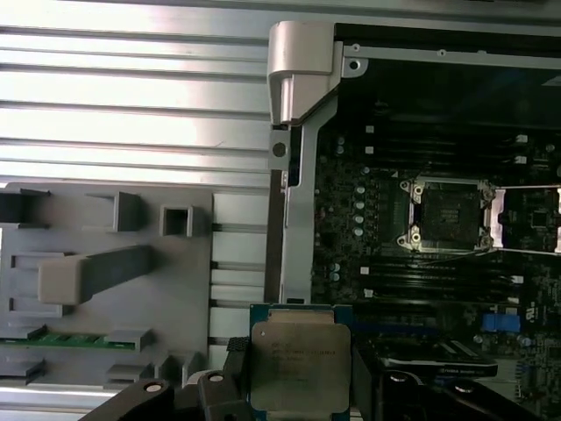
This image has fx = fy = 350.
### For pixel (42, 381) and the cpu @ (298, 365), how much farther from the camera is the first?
20.7 centimetres

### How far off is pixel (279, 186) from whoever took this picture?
34.6 centimetres

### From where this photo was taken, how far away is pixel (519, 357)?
34.4 centimetres

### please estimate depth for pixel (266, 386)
14.9 centimetres

